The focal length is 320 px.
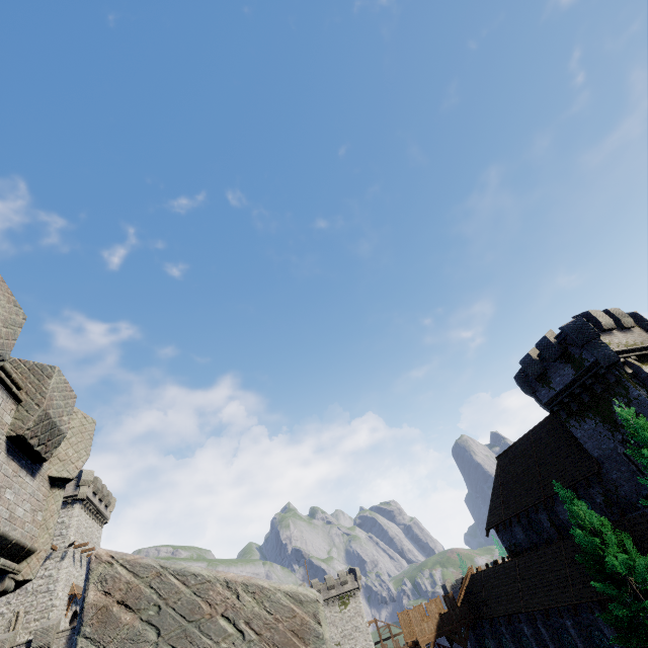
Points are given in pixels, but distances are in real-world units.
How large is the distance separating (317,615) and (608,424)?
29.1 meters

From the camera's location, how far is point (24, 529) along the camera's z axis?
7.06 meters

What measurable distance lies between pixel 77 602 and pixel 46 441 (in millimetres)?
44973

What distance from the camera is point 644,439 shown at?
15.9m

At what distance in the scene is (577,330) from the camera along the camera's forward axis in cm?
2312

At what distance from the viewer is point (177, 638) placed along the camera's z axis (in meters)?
1.64

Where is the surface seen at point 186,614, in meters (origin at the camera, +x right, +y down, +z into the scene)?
(-0.72, 1.53, 1.71)

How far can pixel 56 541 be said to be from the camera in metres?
35.2

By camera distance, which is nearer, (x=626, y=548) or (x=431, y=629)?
(x=626, y=548)

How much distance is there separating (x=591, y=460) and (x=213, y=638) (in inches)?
1217

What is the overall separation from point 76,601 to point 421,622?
36.8 m

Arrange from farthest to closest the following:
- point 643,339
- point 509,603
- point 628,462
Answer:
point 509,603 → point 643,339 → point 628,462

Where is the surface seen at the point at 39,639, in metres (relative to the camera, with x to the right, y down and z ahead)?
(-22.71, 25.22, 25.91)

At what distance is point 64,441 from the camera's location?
881 cm

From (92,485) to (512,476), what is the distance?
49032 mm

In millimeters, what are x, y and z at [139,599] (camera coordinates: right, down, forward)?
(-980, 1464, 1719)

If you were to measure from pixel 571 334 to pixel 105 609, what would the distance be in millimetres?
28667

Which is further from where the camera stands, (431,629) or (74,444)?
(431,629)

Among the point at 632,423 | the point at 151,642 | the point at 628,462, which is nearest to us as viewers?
the point at 151,642

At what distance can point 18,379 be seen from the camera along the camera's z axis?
730 cm

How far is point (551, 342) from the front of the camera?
24.8 metres

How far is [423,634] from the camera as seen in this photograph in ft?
96.6

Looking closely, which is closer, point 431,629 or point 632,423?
point 632,423
